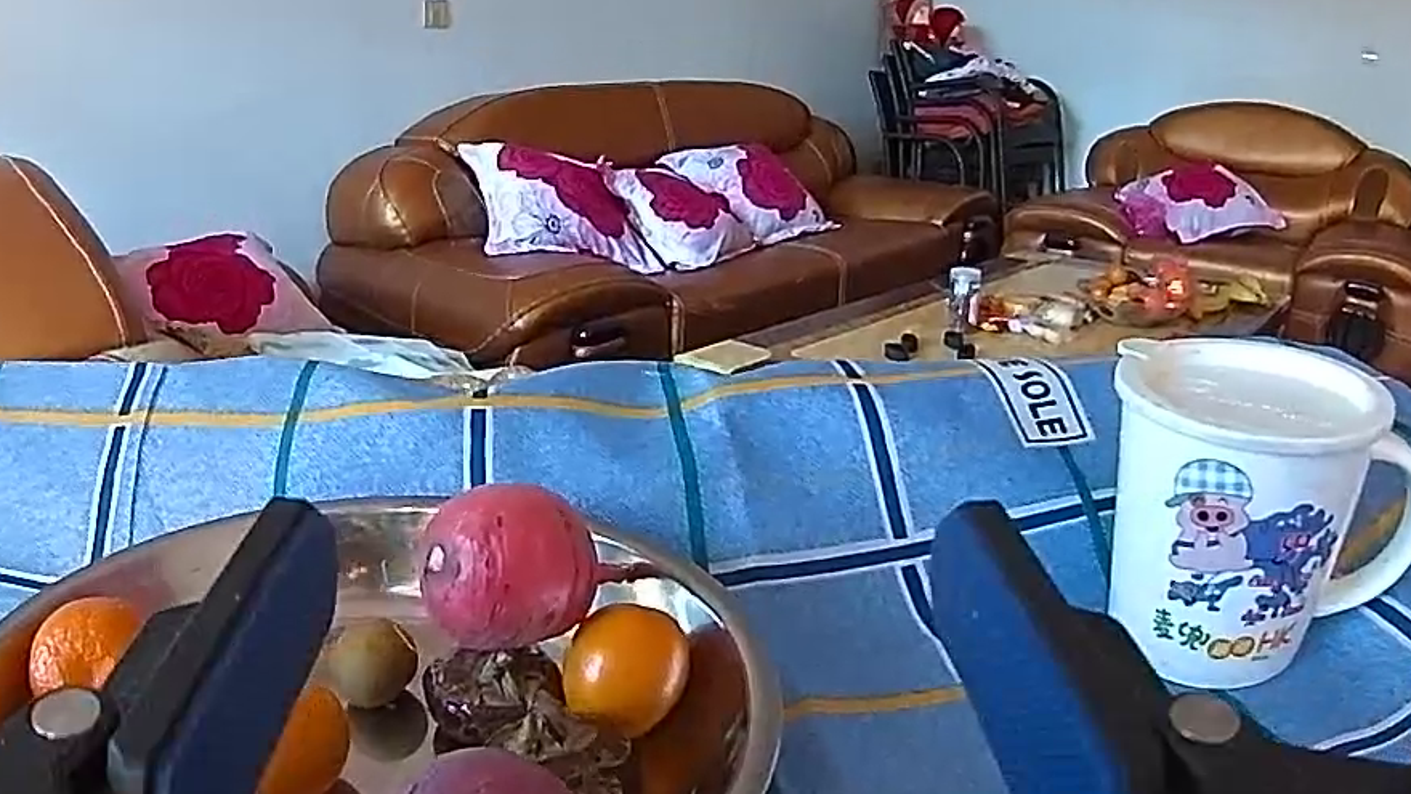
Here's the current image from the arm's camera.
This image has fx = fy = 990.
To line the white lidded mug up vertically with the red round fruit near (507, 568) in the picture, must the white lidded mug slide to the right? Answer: No
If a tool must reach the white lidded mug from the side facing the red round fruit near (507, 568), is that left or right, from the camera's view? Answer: Left
